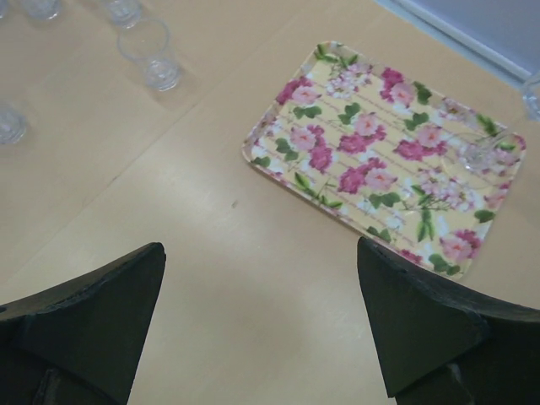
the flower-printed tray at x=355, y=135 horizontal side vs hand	right
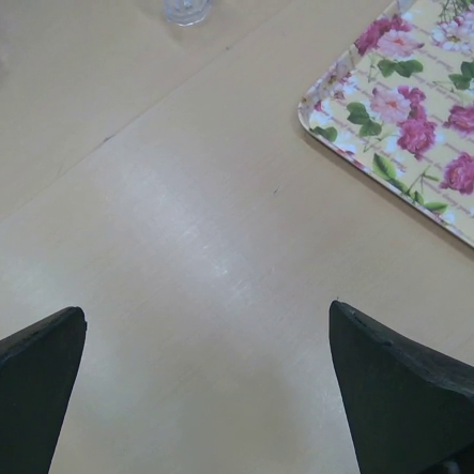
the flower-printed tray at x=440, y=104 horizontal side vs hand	right
